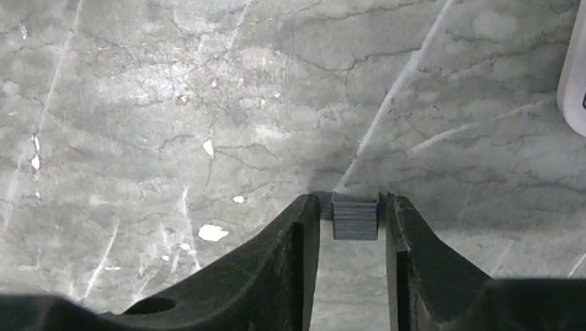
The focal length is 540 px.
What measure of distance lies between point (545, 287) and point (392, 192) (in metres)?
0.115

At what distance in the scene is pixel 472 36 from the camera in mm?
122

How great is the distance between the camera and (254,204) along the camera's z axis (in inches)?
6.18

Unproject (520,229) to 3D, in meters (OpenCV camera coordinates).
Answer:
(0.066, 0.019, 0.148)

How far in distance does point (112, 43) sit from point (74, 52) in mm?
10

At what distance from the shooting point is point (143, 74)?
14.1 cm

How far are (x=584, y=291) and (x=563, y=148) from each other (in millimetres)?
114

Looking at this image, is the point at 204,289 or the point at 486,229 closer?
the point at 204,289

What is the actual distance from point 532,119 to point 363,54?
4.7 cm

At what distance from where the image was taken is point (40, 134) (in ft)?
0.509

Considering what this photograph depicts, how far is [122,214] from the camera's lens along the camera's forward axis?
16.5cm

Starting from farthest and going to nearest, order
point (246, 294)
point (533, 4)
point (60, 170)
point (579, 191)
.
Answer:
point (60, 170) > point (579, 191) > point (533, 4) > point (246, 294)

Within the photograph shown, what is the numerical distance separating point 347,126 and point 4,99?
0.090 meters

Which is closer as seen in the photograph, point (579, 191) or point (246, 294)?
point (246, 294)

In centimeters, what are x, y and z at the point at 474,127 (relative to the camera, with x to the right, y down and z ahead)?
(4.7, -1.0, 13.4)

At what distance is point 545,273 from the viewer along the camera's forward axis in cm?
15.4

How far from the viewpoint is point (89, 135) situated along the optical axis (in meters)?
0.153

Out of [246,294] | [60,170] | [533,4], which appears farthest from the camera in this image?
[60,170]

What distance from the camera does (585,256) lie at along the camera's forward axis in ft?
0.489

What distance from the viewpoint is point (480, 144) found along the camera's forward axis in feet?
0.447

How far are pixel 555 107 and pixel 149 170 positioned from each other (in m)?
0.111

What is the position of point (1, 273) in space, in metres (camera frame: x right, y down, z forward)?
(-0.091, 0.034, 0.185)
